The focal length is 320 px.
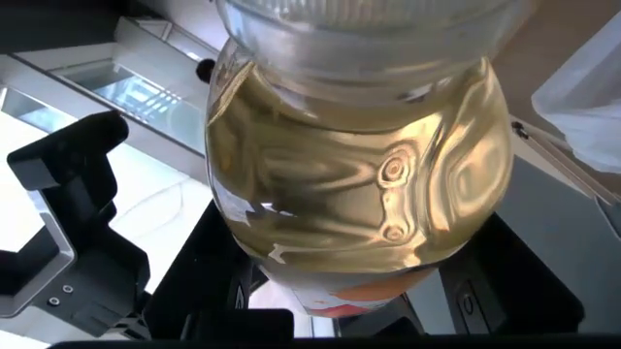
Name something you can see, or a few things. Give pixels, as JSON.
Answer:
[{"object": "bottle", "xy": [359, 174]}]

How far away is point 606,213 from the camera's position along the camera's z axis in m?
1.02

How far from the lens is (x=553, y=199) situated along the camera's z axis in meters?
1.23

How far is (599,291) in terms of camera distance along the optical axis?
950 mm

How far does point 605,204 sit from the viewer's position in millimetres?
967

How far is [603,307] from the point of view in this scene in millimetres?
923

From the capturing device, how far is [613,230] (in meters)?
1.01

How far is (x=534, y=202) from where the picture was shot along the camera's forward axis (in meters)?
1.29

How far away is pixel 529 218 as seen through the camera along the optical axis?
1.26 meters

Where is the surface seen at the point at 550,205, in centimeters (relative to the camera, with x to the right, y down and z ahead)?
(94.1, 12.9, 122.4)
